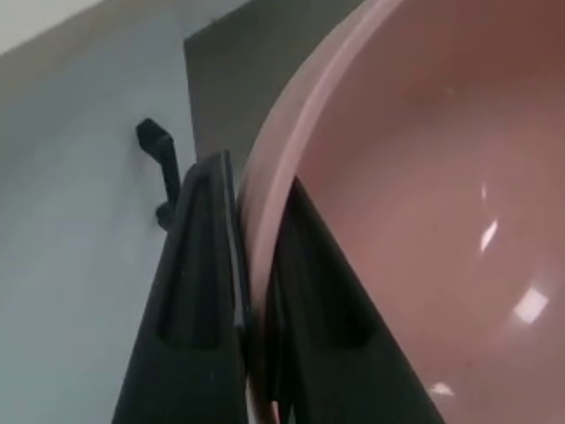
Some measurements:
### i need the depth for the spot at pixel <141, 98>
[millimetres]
Approx. 315 mm.

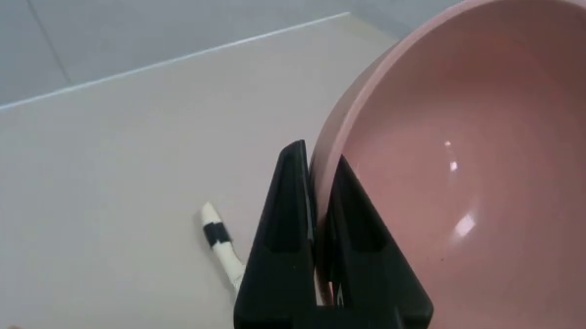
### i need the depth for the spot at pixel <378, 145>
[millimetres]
Approx. 142 mm.

